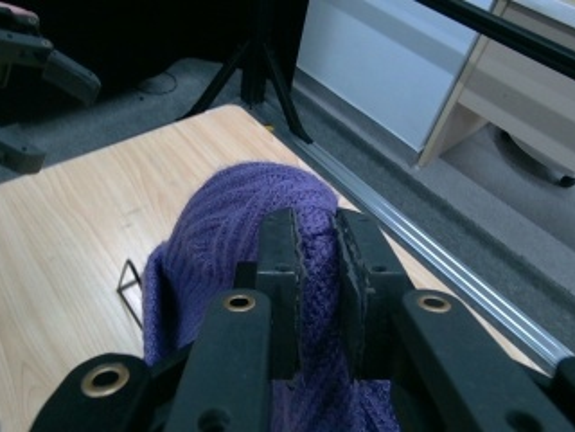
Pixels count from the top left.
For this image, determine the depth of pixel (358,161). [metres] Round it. 1.6
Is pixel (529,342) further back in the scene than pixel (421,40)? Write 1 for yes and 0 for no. 0
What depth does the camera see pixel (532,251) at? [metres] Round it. 1.4
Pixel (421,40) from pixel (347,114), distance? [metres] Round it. 0.5
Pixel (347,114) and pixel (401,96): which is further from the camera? pixel (347,114)
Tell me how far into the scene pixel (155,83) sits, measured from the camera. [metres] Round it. 1.8
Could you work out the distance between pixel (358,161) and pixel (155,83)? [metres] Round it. 1.0
